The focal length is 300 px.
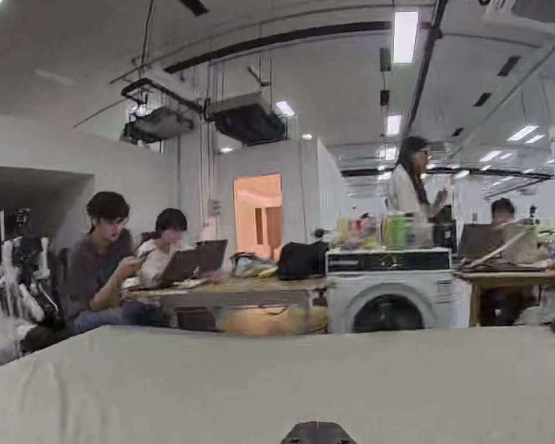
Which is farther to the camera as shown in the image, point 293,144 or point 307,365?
point 293,144

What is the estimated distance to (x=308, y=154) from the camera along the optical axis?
6584 mm

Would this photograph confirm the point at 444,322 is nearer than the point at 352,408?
No

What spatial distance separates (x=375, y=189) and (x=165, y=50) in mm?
6319

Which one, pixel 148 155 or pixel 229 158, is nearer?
pixel 148 155

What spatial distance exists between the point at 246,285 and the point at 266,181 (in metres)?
5.60

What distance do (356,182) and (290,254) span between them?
24.312 ft

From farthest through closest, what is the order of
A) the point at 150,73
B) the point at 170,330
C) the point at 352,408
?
the point at 150,73, the point at 170,330, the point at 352,408

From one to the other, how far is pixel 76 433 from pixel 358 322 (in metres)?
1.23

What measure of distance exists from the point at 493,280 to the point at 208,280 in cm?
136.0

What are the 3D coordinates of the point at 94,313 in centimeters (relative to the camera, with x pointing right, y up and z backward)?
(-105.2, -45.1, -146.8)

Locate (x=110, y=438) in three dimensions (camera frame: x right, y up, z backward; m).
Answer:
(-0.346, -0.389, -0.425)

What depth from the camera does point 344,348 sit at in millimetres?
883

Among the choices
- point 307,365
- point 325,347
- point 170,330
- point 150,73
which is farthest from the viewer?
point 150,73

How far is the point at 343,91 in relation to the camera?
7771 millimetres

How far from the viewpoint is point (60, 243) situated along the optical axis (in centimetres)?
484.6

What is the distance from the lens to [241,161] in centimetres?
690.9

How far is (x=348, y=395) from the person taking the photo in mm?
565

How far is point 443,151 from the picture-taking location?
7897mm

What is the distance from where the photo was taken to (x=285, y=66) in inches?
274.39

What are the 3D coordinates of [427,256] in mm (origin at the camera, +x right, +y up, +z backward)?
(673, -136, -1246)

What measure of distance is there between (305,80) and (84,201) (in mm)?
5820

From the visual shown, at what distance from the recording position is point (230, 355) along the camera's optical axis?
893 millimetres
